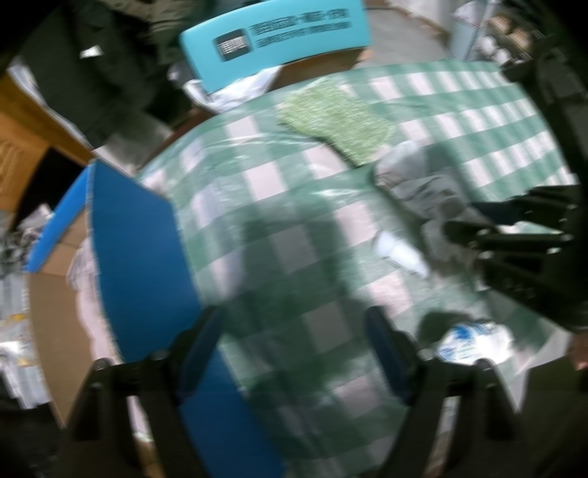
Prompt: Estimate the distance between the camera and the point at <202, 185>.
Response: 20.3 cm

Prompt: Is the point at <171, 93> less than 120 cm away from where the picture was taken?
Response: Yes

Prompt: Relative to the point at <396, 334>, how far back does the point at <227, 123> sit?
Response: 12.8 cm

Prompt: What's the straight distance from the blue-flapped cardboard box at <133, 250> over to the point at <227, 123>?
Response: 16.5 cm

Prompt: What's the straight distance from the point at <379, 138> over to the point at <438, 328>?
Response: 19.0 cm

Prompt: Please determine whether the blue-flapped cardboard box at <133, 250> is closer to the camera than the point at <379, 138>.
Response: Yes

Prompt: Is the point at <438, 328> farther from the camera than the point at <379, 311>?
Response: Yes

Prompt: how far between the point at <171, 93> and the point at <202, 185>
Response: 61.7 cm

